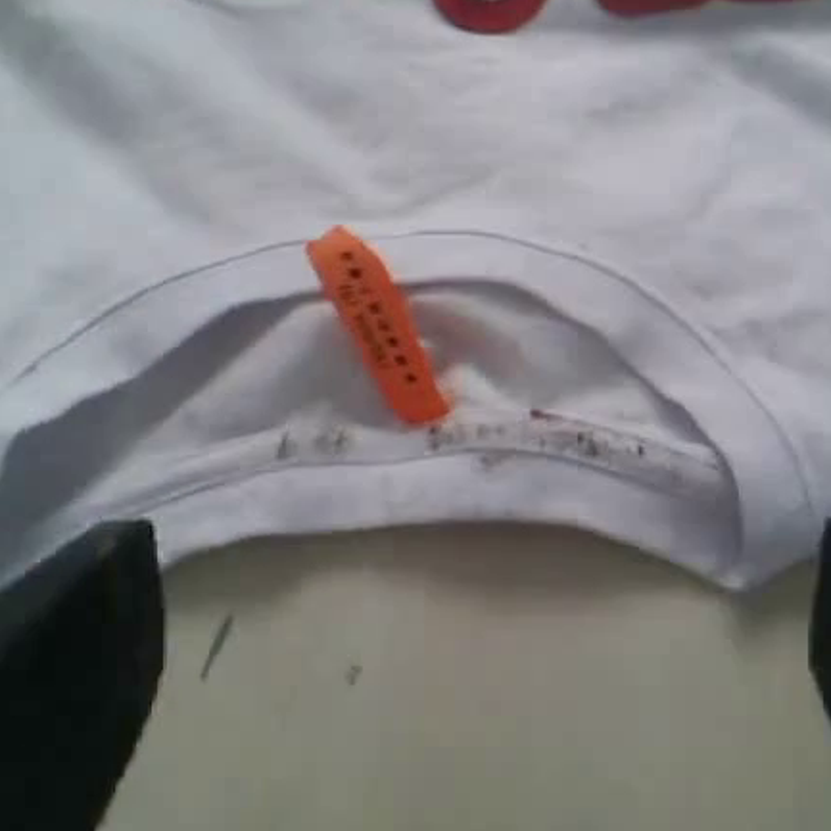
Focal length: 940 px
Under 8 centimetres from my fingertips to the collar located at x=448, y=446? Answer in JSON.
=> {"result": false}
